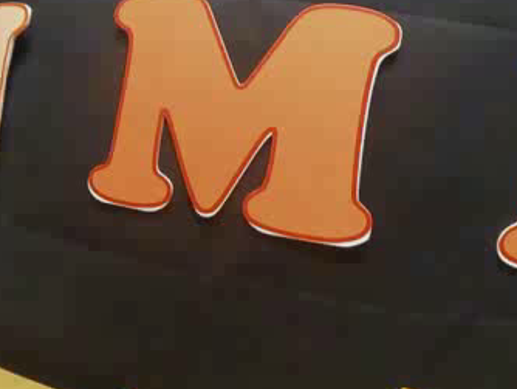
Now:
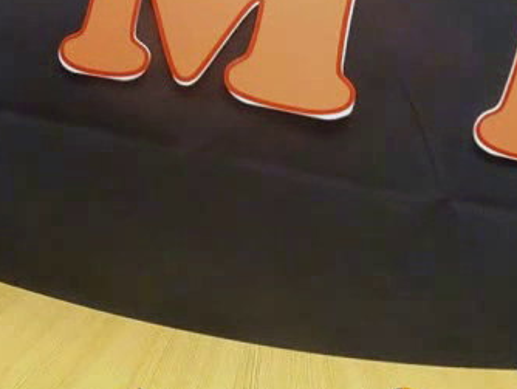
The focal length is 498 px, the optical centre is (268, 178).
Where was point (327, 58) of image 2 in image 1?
[342, 185]
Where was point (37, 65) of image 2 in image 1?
[70, 192]
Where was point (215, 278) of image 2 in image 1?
out of view
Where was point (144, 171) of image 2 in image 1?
[174, 293]
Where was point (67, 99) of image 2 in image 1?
[99, 226]
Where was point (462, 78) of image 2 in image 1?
[480, 189]
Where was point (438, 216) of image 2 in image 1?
[464, 331]
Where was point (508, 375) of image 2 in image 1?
out of view
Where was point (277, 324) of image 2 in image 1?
out of view
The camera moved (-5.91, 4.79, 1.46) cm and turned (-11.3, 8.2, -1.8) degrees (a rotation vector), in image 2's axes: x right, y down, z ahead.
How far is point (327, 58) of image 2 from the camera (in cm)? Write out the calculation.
Same point in image 1: (342, 185)
Lens distortion: too large to triangulate
Depth by eye ≈ 52.2 cm
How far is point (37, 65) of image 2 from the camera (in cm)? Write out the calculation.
Same point in image 1: (70, 192)
Lens distortion: too large to triangulate
Depth by eye ≈ 54.9 cm
